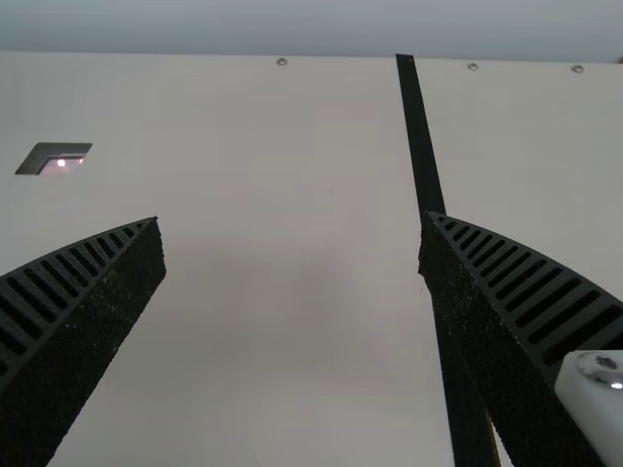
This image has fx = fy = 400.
**Say the depth of the point at 364,190. I need it in cm. Number only.**
39.0

**What's the camera's distance to the point at 406,127, in cm? Number only.**
45.1

**Can you tell how far the black strip at 421,139 is from the camera, in cm? Number only.**
43.7

**From the camera, how far is the point at 396,445, in cm? Number only.**
25.1

**Which one is less deep in the scene, the point at 190,343 or the point at 96,64?**
point at 190,343

**Tell me how far it is between the black strip at 421,139 and the point at 96,64. I need it in cm. Number only.**
44.8

**Please report the distance between the lens and the point at 381,60. I need it in cm. Number only.**
54.0

**Judging from the image, how far is the point at 557,119 from the point at 406,127, in cm? Number only.**
18.4

